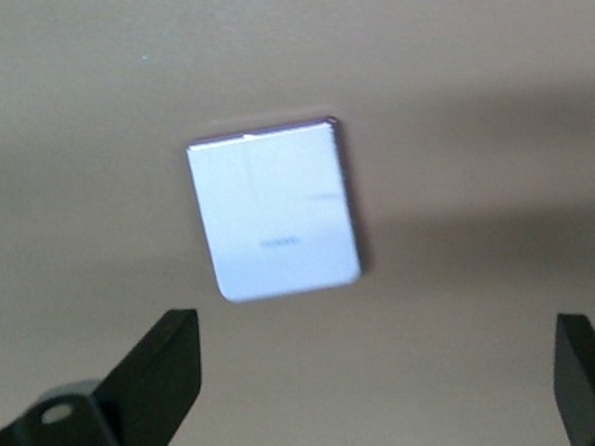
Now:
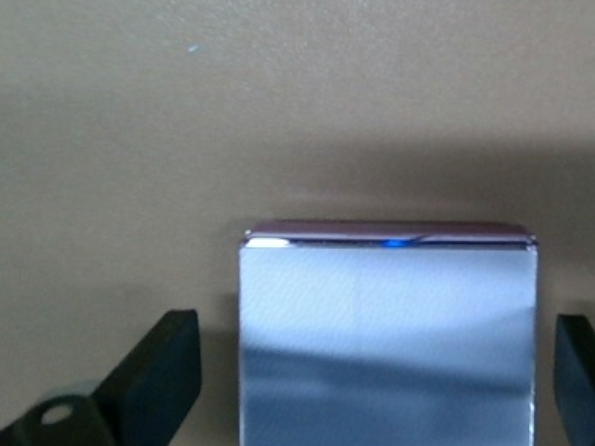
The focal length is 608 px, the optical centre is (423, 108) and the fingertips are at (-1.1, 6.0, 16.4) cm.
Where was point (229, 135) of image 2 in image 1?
[178, 109]
